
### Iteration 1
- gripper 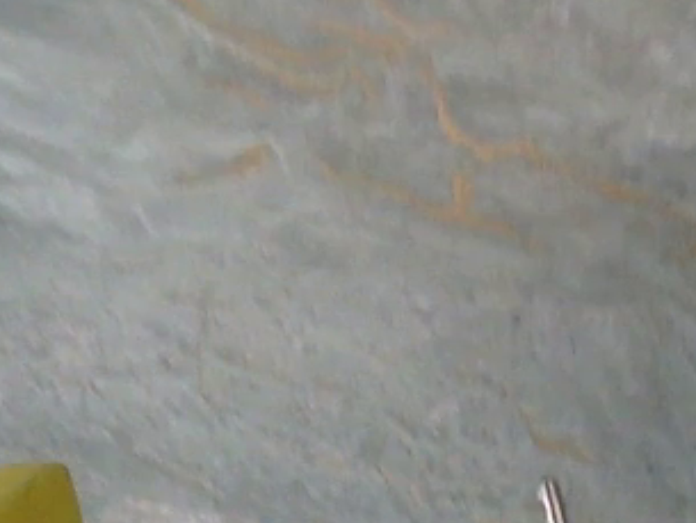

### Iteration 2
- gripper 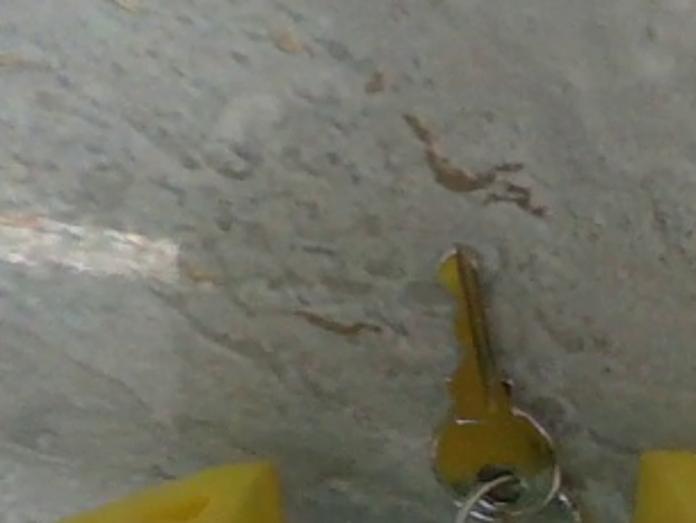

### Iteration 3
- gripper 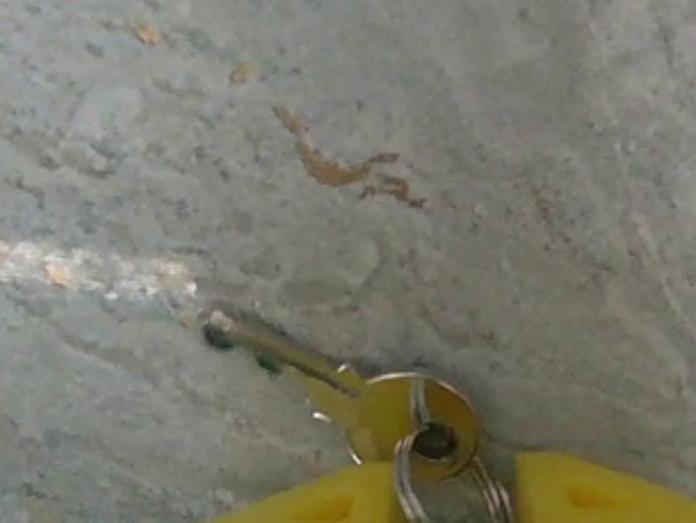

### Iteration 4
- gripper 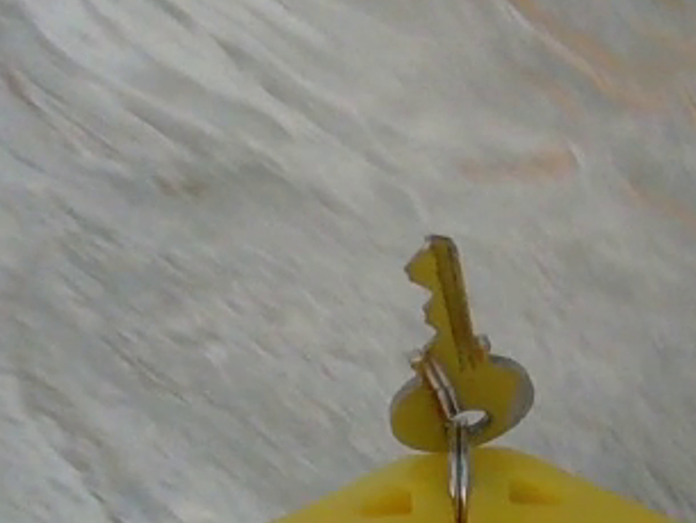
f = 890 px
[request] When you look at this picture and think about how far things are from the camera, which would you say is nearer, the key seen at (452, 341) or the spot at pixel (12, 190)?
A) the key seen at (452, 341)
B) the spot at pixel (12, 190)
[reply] A
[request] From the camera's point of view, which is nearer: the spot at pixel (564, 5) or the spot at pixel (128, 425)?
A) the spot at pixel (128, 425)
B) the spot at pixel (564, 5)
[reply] B
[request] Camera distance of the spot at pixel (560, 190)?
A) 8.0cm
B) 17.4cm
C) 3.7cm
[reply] B
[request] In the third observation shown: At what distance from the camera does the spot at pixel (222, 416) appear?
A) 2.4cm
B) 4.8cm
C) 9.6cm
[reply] C
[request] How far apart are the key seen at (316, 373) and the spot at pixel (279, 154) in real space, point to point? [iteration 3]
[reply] 2.3cm.
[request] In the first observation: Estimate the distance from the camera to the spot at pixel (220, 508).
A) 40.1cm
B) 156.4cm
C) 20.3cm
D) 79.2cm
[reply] C
